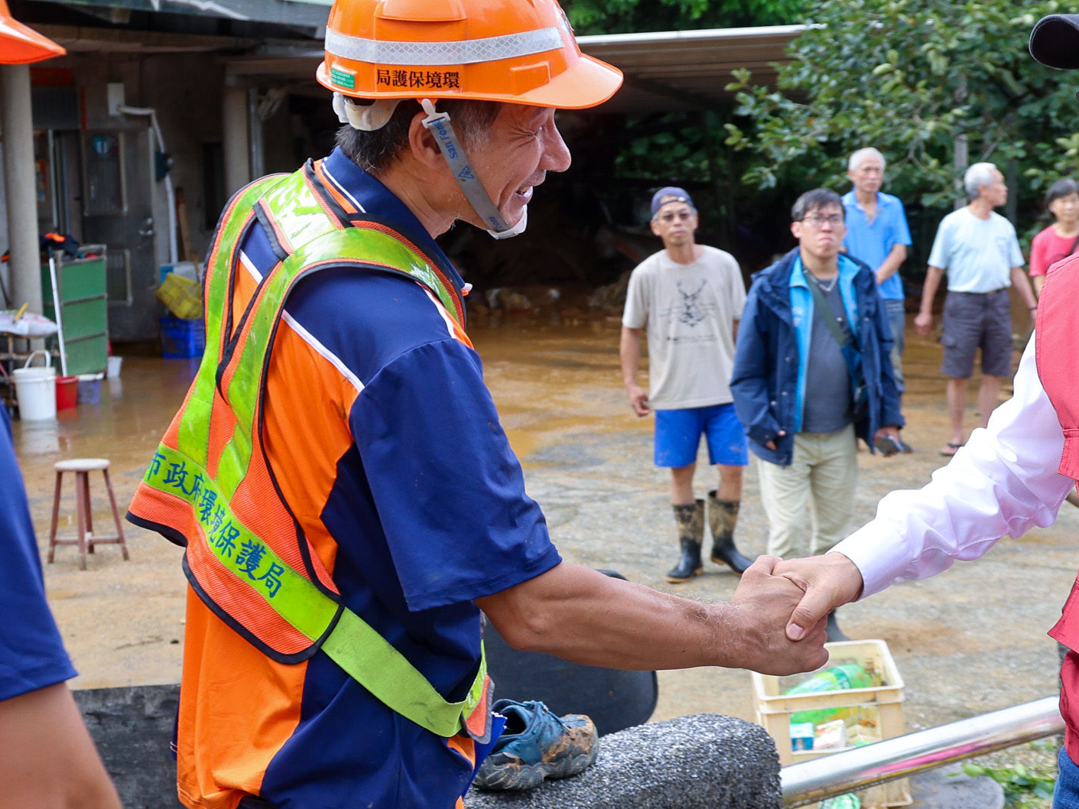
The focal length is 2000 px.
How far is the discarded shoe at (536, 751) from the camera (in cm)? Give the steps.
Edge pixels: (480, 764), (594, 764)
Actual size across the view ≈ 22.4 cm
Apparent size = 594 - 480 = 114 px
Depth = focal length × actual size / apparent size = 2000 × 22.4 / 114 = 393.0 cm
